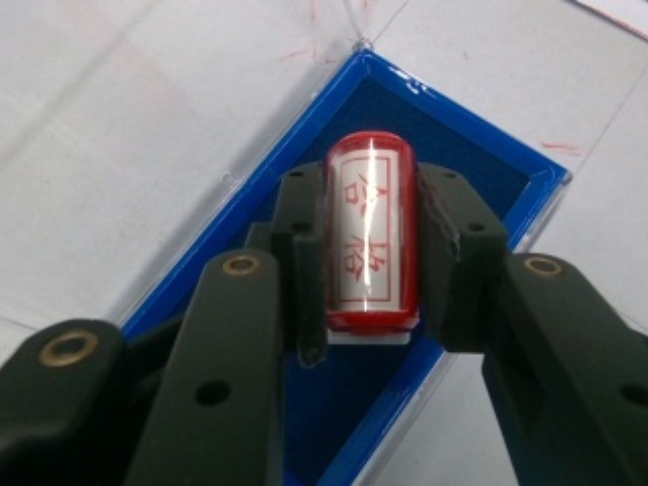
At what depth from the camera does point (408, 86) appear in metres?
0.150

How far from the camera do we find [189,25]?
18.5 centimetres

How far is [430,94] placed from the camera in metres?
0.148

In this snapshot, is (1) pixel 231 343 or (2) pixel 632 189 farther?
(2) pixel 632 189

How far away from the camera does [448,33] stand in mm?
173

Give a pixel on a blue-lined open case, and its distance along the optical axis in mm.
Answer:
(484, 171), 142 mm

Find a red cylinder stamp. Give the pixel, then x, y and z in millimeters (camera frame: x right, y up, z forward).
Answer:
[369,231], at (11, 3, 102)

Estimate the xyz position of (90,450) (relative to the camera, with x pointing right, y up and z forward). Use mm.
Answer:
(-29, -25, 54)

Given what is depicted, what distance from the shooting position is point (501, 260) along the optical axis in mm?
82

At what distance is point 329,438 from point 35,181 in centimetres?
14.7

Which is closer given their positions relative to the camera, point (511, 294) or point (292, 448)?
point (511, 294)

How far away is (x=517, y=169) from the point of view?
141 millimetres

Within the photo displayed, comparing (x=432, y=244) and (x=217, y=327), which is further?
(x=432, y=244)

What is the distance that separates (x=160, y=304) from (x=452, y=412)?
0.098 metres

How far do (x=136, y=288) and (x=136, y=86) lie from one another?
0.083 metres

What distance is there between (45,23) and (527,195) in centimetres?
20.8

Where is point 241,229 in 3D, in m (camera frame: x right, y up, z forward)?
(-0.027, 0.004, 0.146)

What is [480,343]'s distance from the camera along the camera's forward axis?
8.9 centimetres

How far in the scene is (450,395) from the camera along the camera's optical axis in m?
0.140
